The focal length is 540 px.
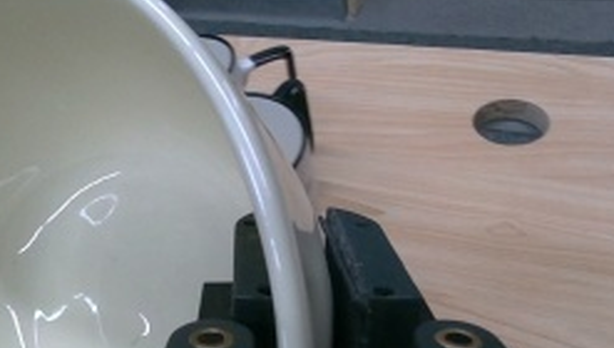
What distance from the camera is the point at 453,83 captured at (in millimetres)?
435

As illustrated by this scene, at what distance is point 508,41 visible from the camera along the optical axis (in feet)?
4.733

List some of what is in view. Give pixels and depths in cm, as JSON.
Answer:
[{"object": "bowl", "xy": [3, 219], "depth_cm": 16.0}]

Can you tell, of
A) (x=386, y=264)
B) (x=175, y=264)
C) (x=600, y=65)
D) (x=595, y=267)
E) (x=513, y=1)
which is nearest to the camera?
(x=386, y=264)

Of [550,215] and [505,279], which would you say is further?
[550,215]

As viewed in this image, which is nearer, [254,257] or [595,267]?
[254,257]

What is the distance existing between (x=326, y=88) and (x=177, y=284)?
0.328 meters

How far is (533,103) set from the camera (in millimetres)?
407

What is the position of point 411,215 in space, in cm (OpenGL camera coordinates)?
(6.5, -2.7, -34.8)

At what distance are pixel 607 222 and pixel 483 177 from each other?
0.074m

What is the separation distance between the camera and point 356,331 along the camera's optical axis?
7.5 centimetres

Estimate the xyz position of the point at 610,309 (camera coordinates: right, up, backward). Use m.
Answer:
(0.155, -0.070, -0.286)

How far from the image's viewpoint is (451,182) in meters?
0.363

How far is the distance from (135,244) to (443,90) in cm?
32.6

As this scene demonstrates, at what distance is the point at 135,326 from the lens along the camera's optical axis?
0.487 feet

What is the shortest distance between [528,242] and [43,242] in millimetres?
265

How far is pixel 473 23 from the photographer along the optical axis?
1.519 meters

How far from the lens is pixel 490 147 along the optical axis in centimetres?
38.0
